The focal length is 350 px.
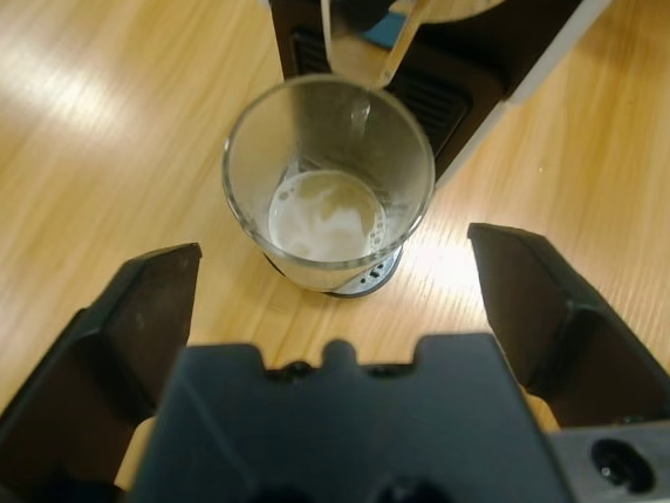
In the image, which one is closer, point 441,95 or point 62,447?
point 62,447

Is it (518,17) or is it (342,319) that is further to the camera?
(342,319)

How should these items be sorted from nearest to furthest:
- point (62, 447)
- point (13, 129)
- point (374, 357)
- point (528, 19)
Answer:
1. point (62, 447)
2. point (528, 19)
3. point (374, 357)
4. point (13, 129)

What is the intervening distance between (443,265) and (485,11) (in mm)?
150

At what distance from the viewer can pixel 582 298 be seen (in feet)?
0.241

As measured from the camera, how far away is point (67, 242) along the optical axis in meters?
0.216

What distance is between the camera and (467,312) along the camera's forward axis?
0.219 metres

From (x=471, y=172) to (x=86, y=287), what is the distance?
0.853 ft

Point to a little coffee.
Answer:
(326, 215)

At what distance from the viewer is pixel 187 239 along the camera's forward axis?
221 mm

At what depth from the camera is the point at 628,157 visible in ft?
0.831

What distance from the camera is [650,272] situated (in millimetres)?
232

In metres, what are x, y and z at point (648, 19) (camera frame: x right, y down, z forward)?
(0.261, -0.194, 0.290)

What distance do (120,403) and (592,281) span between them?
0.265 meters

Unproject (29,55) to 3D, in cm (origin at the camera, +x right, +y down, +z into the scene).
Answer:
(-22.1, -14.2, 25.0)

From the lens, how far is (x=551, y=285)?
8.0 cm

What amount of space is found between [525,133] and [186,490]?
28.7 cm

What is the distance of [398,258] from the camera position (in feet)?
0.673

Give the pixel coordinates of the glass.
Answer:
(328, 183)
